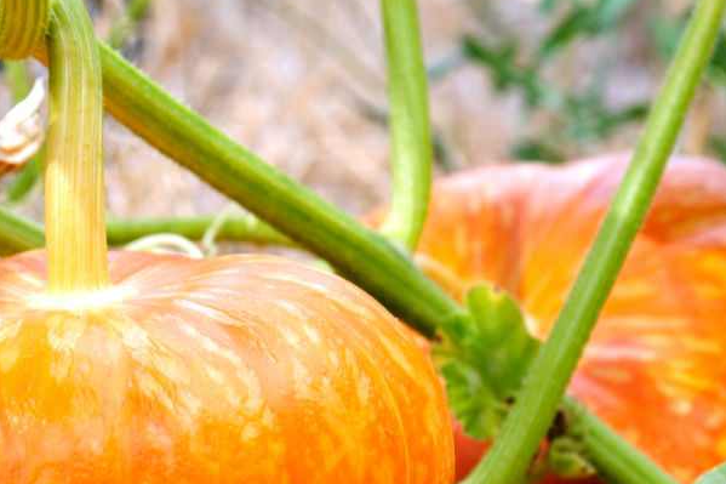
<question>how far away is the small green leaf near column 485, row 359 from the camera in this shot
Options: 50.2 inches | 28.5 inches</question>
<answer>28.5 inches</answer>
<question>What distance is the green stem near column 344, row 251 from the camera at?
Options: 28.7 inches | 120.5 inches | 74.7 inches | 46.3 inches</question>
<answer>28.7 inches</answer>
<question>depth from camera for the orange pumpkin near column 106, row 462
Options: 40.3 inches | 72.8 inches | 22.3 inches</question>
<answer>22.3 inches</answer>
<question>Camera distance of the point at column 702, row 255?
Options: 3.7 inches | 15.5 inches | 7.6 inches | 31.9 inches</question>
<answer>31.9 inches</answer>
